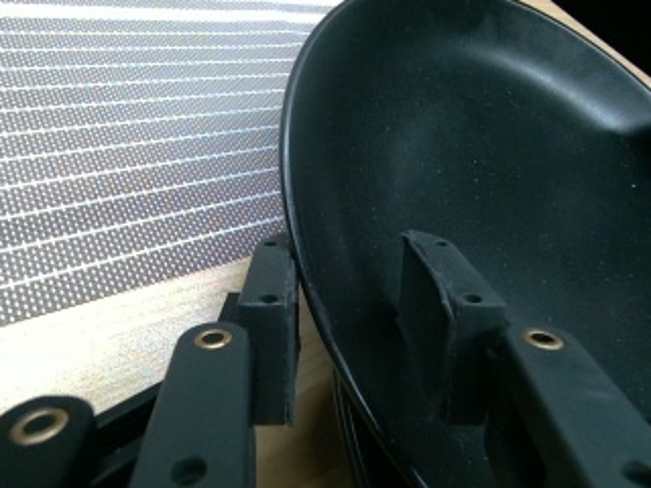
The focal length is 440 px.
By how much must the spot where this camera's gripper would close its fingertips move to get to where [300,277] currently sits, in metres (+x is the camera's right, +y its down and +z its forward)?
(-0.011, 0.000, -0.020)

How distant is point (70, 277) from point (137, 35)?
0.142m

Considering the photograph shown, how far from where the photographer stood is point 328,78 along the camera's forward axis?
0.141 meters

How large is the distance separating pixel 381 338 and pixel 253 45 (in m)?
0.204

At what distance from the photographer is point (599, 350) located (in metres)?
0.162

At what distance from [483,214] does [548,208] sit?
0.035 meters

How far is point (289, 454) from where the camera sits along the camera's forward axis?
4.87 inches

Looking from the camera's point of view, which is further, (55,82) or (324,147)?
(55,82)

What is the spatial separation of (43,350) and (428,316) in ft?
0.339

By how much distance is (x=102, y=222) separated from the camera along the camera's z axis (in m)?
0.146

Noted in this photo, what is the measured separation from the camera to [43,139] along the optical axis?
158 millimetres

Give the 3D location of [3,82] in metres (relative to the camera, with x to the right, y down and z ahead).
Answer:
(-0.127, -0.064, 0.167)

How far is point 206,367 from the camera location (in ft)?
0.205

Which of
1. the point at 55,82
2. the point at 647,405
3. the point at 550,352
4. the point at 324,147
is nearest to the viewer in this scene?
the point at 550,352

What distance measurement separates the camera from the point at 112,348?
0.406ft

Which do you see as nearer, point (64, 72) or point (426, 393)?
point (426, 393)

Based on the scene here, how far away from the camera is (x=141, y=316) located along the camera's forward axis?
0.435 ft

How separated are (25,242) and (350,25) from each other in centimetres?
13.0

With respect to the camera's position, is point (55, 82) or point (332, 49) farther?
point (55, 82)

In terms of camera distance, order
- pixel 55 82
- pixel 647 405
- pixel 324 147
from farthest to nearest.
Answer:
1. pixel 55 82
2. pixel 647 405
3. pixel 324 147

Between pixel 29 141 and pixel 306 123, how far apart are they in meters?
0.108

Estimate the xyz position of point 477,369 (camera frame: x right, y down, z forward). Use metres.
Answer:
(0.026, 0.021, 0.076)

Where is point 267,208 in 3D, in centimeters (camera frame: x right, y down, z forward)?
(-2.3, -1.4, 17.6)

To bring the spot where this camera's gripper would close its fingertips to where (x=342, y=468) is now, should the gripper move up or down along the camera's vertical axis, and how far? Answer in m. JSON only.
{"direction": "down", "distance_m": 0.058}

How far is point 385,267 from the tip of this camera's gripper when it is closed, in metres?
0.014

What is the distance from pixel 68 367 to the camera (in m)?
0.117

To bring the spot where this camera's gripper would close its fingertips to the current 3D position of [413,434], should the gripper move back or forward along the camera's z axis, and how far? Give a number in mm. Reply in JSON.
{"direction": "back", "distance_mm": 26}
